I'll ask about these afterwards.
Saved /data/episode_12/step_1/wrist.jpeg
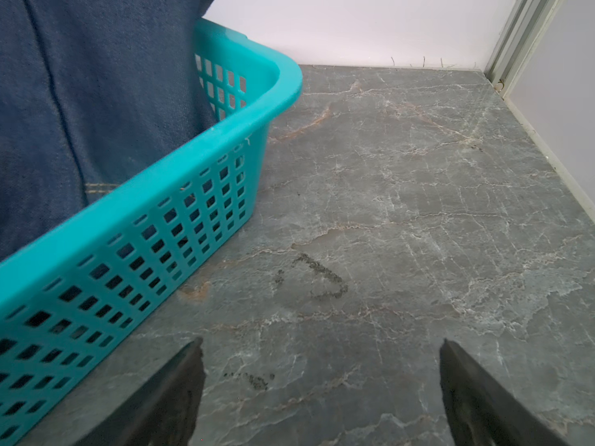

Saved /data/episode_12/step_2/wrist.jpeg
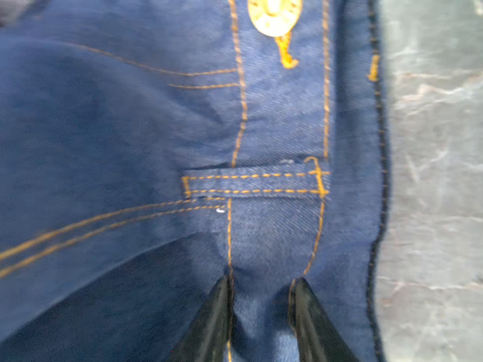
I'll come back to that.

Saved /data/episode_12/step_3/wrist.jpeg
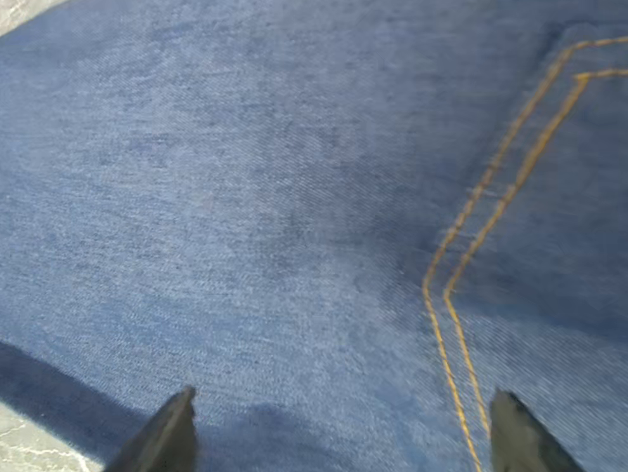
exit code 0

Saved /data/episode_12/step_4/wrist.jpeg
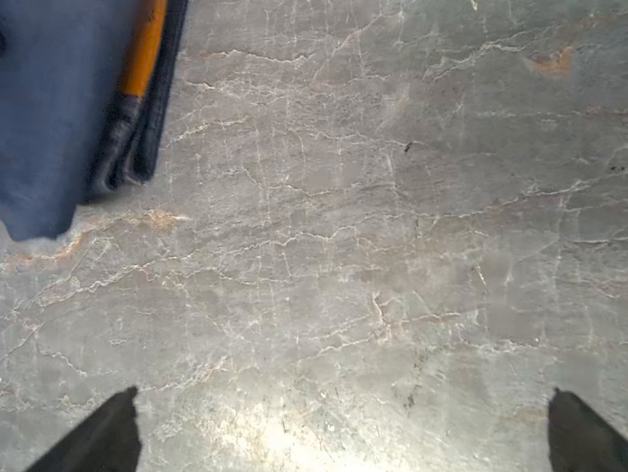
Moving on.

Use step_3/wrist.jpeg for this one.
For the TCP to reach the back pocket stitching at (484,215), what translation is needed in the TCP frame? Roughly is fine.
Right by 0.04 m; up by 0.02 m; forward by 0.04 m.
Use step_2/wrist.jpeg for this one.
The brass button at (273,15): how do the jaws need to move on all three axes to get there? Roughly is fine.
Right by 0.01 m; up by 0.10 m; forward by 0.04 m.
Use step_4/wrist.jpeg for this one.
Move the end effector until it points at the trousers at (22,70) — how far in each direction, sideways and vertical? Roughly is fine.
Left by 0.21 m; up by 0.02 m.
